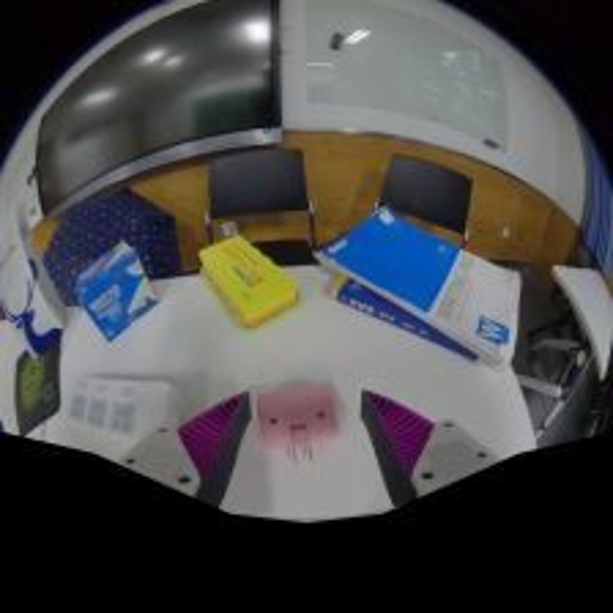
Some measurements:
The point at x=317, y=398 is 4 cm above the tabletop.
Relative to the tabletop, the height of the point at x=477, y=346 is 3 cm.
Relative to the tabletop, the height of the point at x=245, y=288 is 4 cm.
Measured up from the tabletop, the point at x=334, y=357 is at 0 cm.
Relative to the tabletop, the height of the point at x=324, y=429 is 4 cm.
